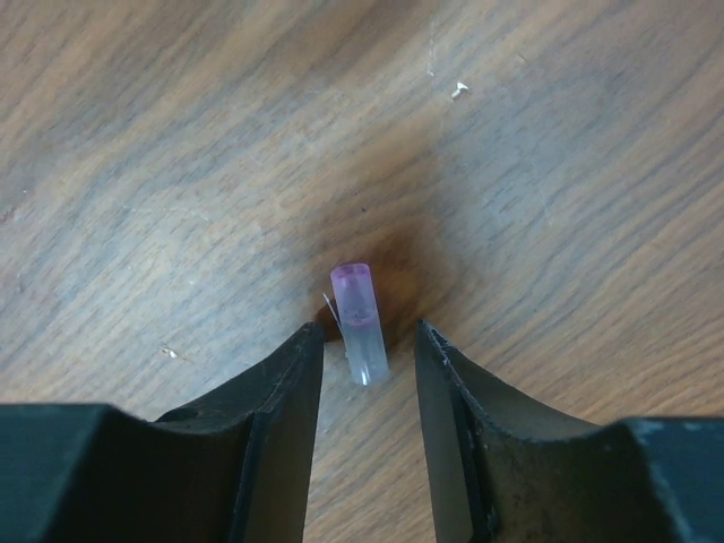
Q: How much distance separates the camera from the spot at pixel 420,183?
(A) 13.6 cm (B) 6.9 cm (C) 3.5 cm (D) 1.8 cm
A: (A)
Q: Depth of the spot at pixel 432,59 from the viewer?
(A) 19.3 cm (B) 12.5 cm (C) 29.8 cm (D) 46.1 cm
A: (B)
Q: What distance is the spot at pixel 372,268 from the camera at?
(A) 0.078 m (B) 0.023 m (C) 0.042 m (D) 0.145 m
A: (D)
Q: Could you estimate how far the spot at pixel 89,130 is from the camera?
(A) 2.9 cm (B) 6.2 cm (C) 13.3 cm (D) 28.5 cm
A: (C)
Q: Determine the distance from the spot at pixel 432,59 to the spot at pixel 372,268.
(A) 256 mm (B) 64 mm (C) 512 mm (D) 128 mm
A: (B)
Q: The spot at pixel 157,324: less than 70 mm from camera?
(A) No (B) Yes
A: (A)
